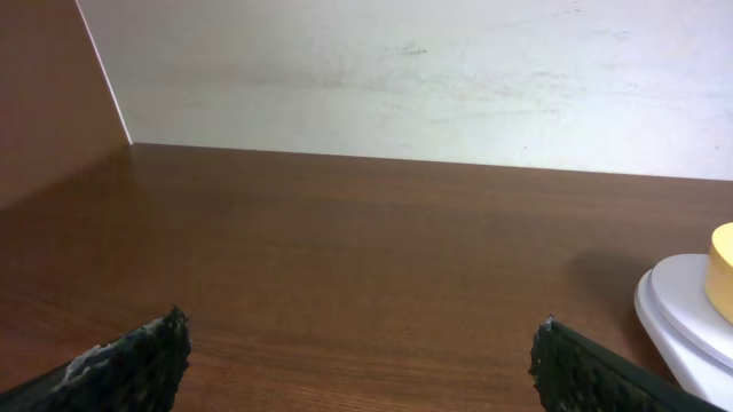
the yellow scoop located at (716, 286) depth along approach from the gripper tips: 14.6 centimetres
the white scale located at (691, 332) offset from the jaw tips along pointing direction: 12.8 centimetres
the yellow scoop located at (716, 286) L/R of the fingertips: right
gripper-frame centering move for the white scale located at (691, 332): right: 23.3 centimetres and down: 12.6 centimetres
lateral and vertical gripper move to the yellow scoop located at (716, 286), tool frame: right: 25.5 centimetres and down: 9.8 centimetres
